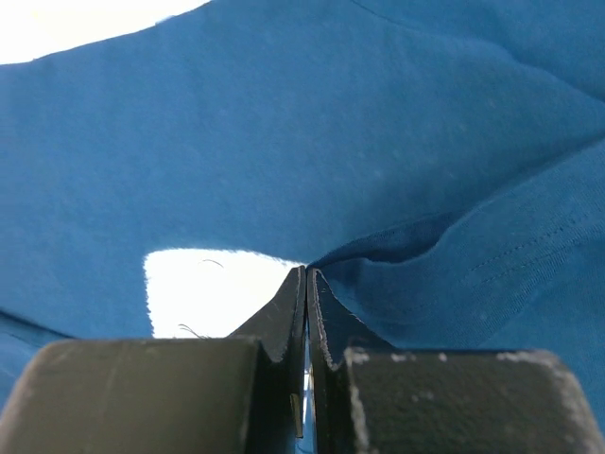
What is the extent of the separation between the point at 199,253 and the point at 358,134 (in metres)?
0.11

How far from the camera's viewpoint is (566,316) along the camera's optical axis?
0.14 m

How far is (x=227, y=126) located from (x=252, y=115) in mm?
16

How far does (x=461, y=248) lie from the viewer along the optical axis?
14.2 cm

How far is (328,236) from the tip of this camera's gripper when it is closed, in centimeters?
3.2

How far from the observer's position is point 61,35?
214mm

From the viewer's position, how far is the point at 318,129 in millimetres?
165

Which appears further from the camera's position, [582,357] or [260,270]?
[260,270]

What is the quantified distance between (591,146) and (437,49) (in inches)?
2.47

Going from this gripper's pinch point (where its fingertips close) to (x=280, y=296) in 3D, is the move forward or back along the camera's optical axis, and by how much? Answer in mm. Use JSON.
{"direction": "back", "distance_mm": 39}

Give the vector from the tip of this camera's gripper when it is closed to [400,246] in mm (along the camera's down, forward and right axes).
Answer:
(-12, 4, 39)

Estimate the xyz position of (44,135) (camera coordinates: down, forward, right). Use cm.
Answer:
(-6.4, 24.2, -17.4)

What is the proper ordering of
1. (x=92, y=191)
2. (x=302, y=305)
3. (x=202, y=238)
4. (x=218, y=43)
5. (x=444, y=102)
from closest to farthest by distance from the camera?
(x=302, y=305) < (x=444, y=102) < (x=218, y=43) < (x=202, y=238) < (x=92, y=191)

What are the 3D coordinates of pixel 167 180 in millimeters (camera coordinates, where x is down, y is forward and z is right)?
(-29, 207, -80)

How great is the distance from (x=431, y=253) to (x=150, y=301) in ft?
0.59

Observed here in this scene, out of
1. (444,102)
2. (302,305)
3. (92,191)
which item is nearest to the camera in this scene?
(302,305)

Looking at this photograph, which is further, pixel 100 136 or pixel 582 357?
pixel 100 136

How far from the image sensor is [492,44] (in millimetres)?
130

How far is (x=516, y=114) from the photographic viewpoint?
0.13m

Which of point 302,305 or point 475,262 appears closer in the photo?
point 302,305

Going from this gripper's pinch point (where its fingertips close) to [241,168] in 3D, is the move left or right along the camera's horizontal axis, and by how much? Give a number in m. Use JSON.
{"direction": "left", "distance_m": 0.033}

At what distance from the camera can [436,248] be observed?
0.475ft

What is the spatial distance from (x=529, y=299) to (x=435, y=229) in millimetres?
44

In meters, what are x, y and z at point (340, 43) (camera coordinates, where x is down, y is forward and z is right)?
(-0.077, 0.151, 0.013)

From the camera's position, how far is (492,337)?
151mm

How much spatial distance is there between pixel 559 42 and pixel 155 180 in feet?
0.64

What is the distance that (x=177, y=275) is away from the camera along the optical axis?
22.2cm
